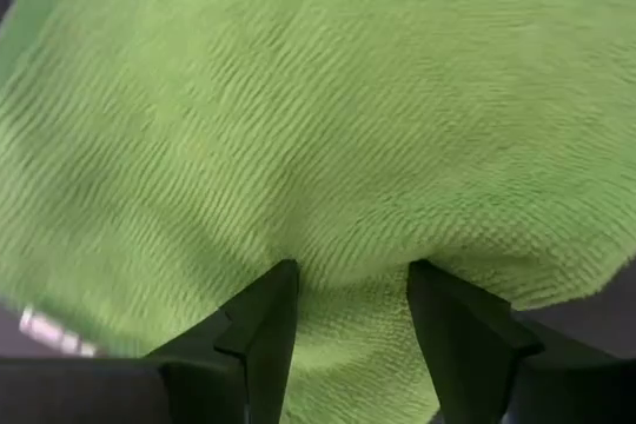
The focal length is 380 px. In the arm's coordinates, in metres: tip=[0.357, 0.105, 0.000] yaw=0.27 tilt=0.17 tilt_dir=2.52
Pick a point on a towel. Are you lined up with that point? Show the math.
Towel: pixel (351, 278)
Where the gripper would land: (358, 274)
Offset right in the image ≈ -0.002 m
Offset up in the image ≈ -0.001 m
Image right, in the arm's axes = (cos(yaw), sin(yaw)) = (cos(0.27), sin(0.27)) = (0.964, 0.267)
Image up, in the arm's axes = (-sin(yaw), cos(yaw)) = (-0.267, 0.964)
Move = offset right * image right + offset up * image up = -0.002 * (0.964, 0.267) + (-0.001) * (-0.267, 0.964) = (-0.002, -0.001) m
New position = tip + move = (0.357, 0.105) + (-0.002, -0.001) = (0.355, 0.104) m
Distance to move = sqrt((-0.002)^2 + (-0.001)^2) = 0.002 m
Lined up (within 0.02 m)? 0.002 < 0.02, so yes
